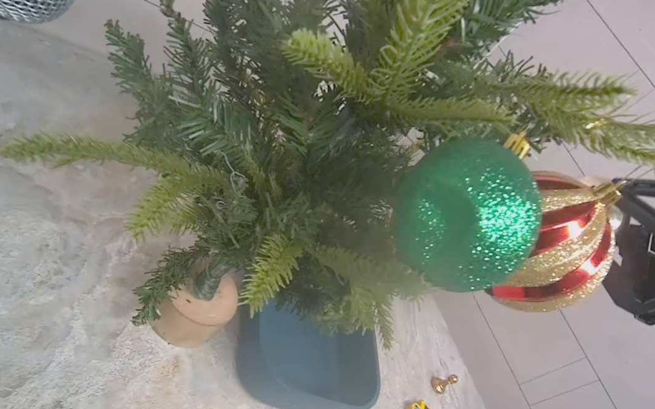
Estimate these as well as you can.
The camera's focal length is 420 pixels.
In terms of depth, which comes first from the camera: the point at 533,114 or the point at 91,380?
the point at 533,114
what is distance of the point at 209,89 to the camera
25.6 centimeters
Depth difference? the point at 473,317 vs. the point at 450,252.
63.1 centimeters
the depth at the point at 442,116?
19.0 centimeters
